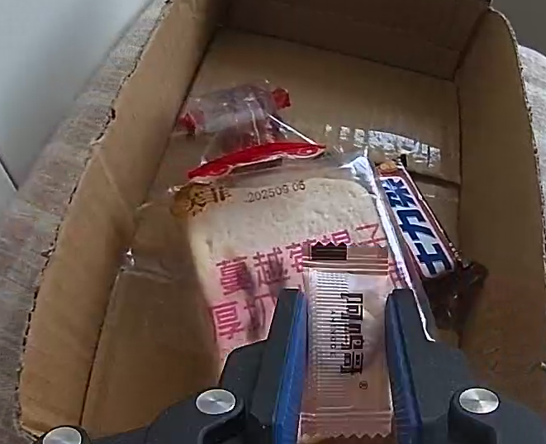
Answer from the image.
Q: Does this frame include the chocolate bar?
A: Yes
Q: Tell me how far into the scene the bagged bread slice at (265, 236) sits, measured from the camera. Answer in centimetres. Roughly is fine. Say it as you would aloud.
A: Nineteen centimetres
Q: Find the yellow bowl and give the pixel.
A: Not in frame
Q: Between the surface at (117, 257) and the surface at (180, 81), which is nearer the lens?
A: The surface at (117, 257)
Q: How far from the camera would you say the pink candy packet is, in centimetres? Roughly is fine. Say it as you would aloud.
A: Eleven centimetres
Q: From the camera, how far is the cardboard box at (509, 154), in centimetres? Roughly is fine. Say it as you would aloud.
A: Twenty-two centimetres
